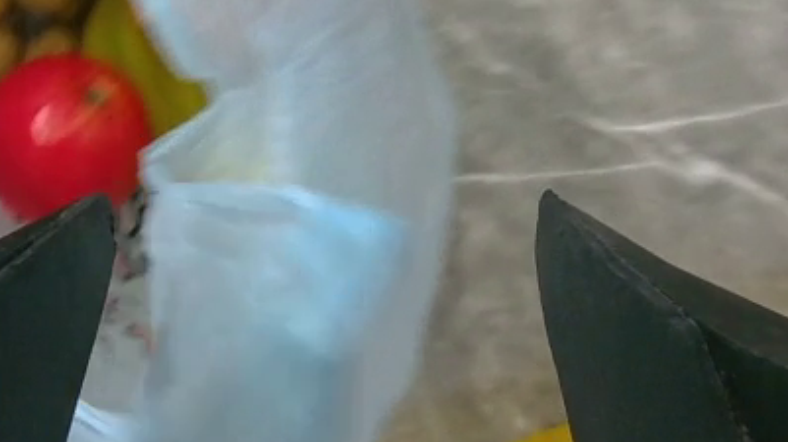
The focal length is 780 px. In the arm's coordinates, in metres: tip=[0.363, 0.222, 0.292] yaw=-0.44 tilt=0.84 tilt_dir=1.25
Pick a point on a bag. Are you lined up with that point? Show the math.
Bag: pixel (295, 211)
Spot straight below the gripper: (406, 131)
Gap right in the picture ≈ -0.017 m
Gap up in the picture ≈ -0.009 m
Picture right, in the arm's axes = (cos(yaw), sin(yaw)) = (cos(-0.44), sin(-0.44)) = (0.905, -0.426)
Picture up, in the arm's axes = (-sin(yaw), cos(yaw)) = (0.426, 0.905)
Move = gap right × picture right + gap up × picture up = -0.017 × (0.905, -0.426) + (-0.009) × (0.426, 0.905) = (-0.019, -0.001) m
Target = tip + move = (0.363, 0.222) + (-0.019, -0.001) = (0.344, 0.221) m
Length of the move = √((-0.019)² + (-0.001)²) = 0.019 m
Lined up (within 0.02 m)? 0.019 < 0.02, so yes
